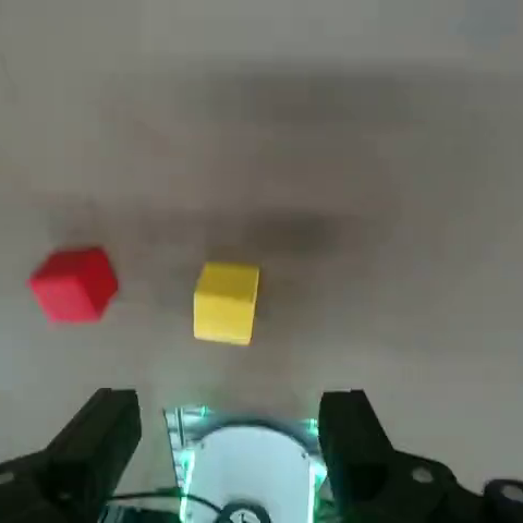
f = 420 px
The yellow cube at 224,303 measures 5 cm across.
